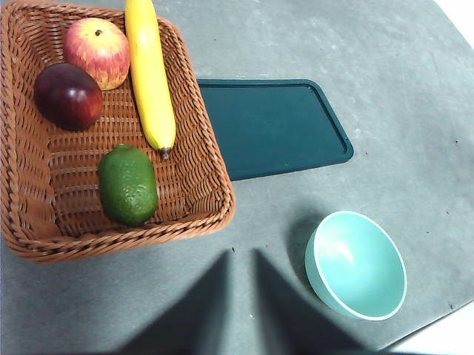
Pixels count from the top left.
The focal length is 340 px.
Prompt: Which horizontal and vertical shift centers the end effector on the dark red fruit at 68,96?
A. left 16.8 cm and down 3.1 cm
B. right 16.8 cm and up 3.1 cm
C. right 16.8 cm and down 3.1 cm
D. left 16.8 cm and up 3.1 cm
Response: D

Prompt: The wicker basket at 215,185 on the left side of the tool?
A. No
B. Yes
Response: B

Prompt: Gripper-to-banana at 149,73 alignment offset, please.
A. right 10.7 cm and up 4.8 cm
B. left 10.7 cm and down 4.8 cm
C. right 10.7 cm and down 4.8 cm
D. left 10.7 cm and up 4.8 cm
Response: D

Prompt: How far is the avocado at 129,185 laterally from where the fingertips are?
A. right 10.5 cm
B. left 10.5 cm
Response: B

Prompt: Does the red apple at 98,42 lie closer than 40 cm to the tips of the claw?
A. Yes
B. No
Response: A

Prompt: would 20 cm of forward travel leave the gripper short of the banana at 149,73
A. Yes
B. No
Response: A

Prompt: what's the forward distance to the dark red fruit at 68,96 from the fingertips along the gripper's pointing direction
A. 34.3 cm
B. 22.6 cm
Response: B

Prompt: What forward advance puts the fingertips level with the wicker basket at 215,185?
A. 75.4 cm
B. 40.7 cm
C. 11.9 cm
D. 22.0 cm
Response: D

